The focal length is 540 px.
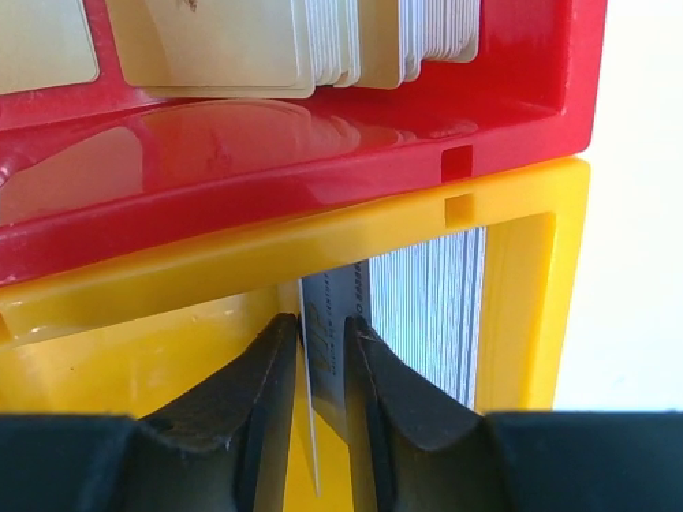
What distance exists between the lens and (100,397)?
0.603 feet

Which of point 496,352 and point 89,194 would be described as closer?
point 89,194

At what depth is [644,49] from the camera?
0.684ft

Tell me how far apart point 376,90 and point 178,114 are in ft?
0.167

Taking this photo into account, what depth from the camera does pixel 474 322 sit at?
0.517 ft

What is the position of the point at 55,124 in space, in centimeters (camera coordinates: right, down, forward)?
(-7.7, -3.5, 14.2)

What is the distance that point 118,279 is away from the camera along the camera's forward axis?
89mm

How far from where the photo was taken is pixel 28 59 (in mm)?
134

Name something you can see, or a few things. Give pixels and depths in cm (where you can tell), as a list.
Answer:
- orange bin (517, 305): 14.5 cm
- thin card (310, 399)

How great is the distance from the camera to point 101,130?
134 mm

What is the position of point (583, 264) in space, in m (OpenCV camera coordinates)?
(0.110, 0.004, 0.246)

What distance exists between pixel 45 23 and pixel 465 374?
0.151m

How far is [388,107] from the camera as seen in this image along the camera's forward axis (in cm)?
12.7

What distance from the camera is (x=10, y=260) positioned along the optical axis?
0.083 metres

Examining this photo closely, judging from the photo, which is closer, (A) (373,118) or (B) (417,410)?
(B) (417,410)

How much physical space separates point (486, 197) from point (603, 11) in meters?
0.043

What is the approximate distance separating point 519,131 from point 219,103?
7.6cm

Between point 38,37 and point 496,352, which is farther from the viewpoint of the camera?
point 496,352
